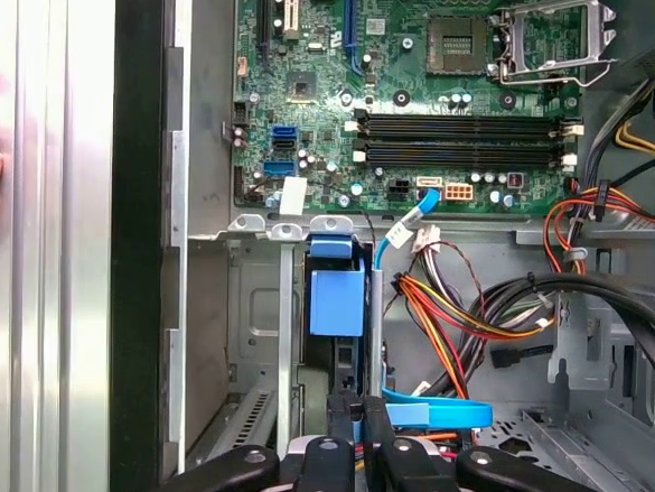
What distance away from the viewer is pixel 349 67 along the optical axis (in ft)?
1.03

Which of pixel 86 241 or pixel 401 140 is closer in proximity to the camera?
pixel 401 140

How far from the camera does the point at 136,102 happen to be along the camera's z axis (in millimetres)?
163

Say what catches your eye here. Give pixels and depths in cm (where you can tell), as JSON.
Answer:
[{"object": "disk", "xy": [336, 355], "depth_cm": 18.3}, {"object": "blue flat cable", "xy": [439, 412]}]

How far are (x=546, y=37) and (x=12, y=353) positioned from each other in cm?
46.7

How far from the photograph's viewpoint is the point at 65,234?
344mm

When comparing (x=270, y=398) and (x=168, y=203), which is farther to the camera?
(x=270, y=398)

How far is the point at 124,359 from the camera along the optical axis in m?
0.17

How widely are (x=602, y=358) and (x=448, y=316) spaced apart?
10.5cm

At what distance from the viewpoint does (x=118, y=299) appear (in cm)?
16.5

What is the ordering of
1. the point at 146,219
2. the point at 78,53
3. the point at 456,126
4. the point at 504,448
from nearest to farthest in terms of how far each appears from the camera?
the point at 146,219, the point at 504,448, the point at 456,126, the point at 78,53

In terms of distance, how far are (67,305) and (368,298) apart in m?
0.27

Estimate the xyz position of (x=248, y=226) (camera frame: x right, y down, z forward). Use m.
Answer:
(-0.032, -0.008, 0.177)

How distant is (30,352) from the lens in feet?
1.14

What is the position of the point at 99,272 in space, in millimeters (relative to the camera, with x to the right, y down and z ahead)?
(-178, 21, 344)

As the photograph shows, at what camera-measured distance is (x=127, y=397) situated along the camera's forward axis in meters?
0.17

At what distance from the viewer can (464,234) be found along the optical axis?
32.3cm

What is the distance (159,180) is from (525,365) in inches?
11.39
